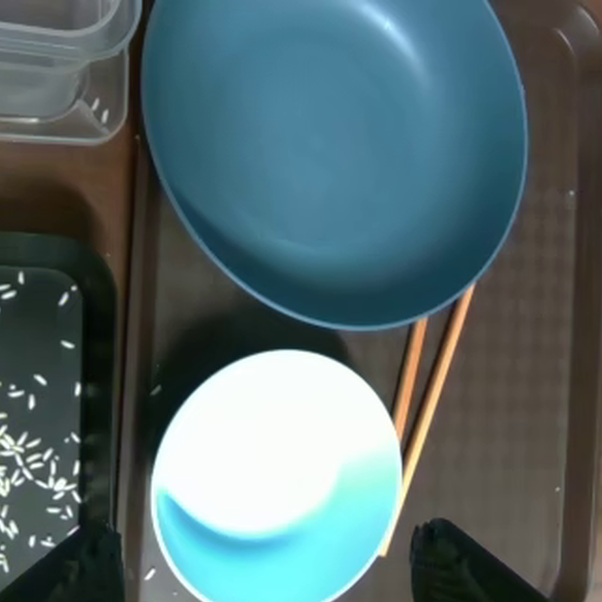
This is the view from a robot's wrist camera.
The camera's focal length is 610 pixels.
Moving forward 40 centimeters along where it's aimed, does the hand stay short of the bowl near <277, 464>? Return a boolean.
false

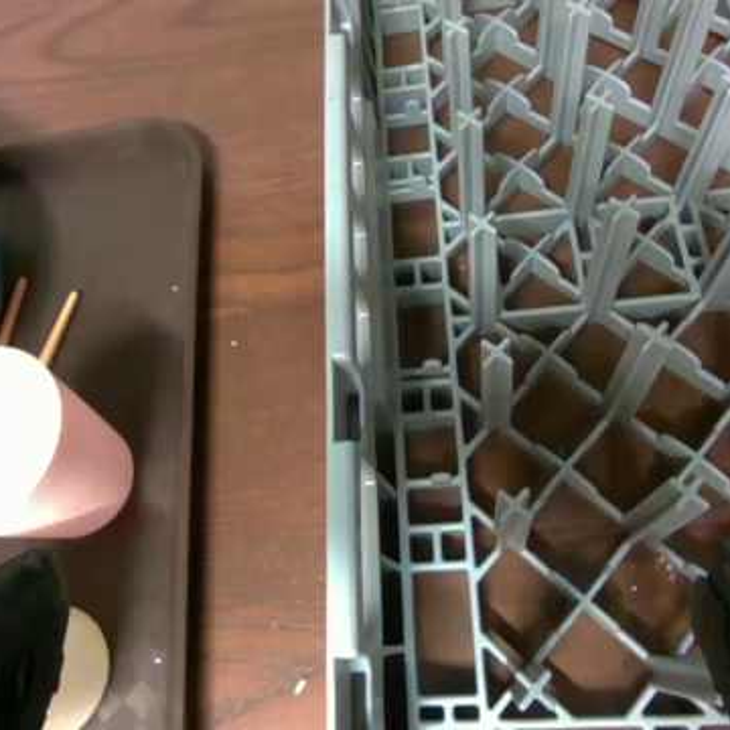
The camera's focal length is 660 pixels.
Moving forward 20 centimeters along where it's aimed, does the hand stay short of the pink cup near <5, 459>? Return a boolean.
false

